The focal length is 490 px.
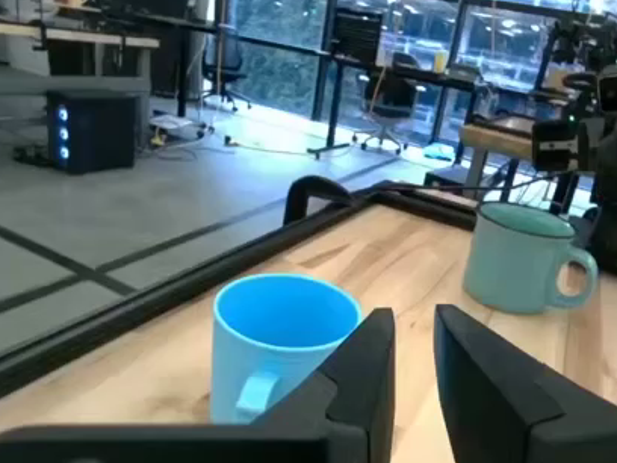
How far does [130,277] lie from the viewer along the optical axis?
219.5 cm

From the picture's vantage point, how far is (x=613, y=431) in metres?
0.039

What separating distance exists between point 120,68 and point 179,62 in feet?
3.611

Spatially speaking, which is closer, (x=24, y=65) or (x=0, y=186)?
(x=0, y=186)

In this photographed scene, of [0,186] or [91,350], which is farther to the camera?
[0,186]

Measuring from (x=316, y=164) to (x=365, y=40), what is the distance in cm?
108.6

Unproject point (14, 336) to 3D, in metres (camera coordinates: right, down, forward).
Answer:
(-0.962, 0.349, 1.724)

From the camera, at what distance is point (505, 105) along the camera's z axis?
12.030ft

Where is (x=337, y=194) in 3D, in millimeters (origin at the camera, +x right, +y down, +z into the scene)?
(46, -54, 725)

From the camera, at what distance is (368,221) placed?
0.724 metres

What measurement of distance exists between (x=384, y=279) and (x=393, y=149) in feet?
14.961

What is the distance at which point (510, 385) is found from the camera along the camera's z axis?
0.065 m

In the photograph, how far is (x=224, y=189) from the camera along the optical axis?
3401mm

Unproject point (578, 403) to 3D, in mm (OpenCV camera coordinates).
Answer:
(35, 22, 59)

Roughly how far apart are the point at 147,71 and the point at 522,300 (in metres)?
3.606

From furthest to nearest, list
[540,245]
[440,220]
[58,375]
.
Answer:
[440,220] > [540,245] > [58,375]

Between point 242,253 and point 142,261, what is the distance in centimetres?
193.2

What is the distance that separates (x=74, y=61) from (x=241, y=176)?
1.303 metres

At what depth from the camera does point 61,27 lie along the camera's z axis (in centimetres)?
313.7

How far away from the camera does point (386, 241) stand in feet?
2.168

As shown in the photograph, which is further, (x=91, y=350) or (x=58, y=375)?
(x=91, y=350)

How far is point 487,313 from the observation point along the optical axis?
1.652ft

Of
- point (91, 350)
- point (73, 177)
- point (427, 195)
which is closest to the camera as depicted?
point (91, 350)
